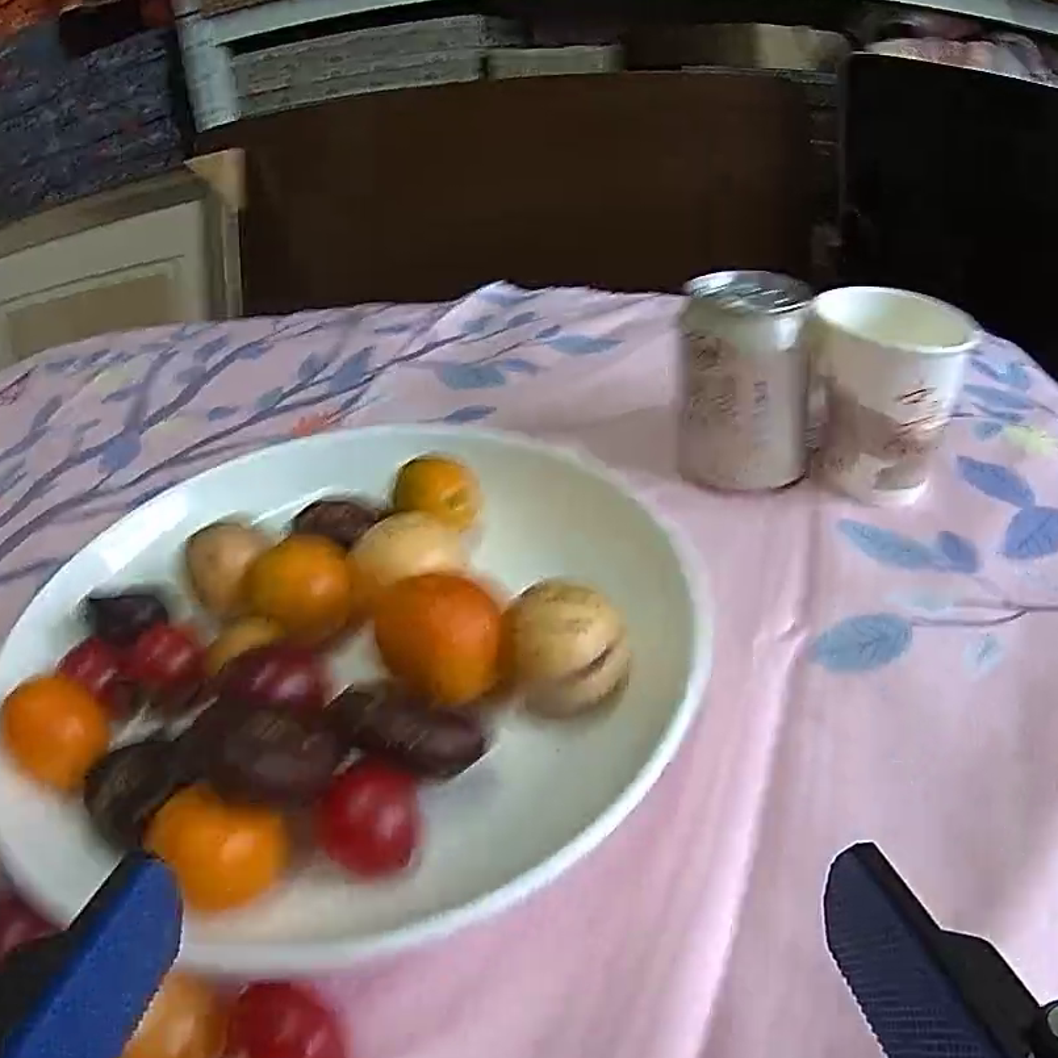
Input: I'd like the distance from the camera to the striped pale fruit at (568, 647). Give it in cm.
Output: ~23.8 centimeters
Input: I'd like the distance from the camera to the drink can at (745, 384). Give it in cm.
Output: ~32.0 centimeters
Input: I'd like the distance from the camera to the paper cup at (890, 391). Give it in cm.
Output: ~29.4 centimeters
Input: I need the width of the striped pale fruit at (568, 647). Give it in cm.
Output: ~3.8 centimeters
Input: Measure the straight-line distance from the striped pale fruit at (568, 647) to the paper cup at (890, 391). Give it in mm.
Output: ~181 millimeters
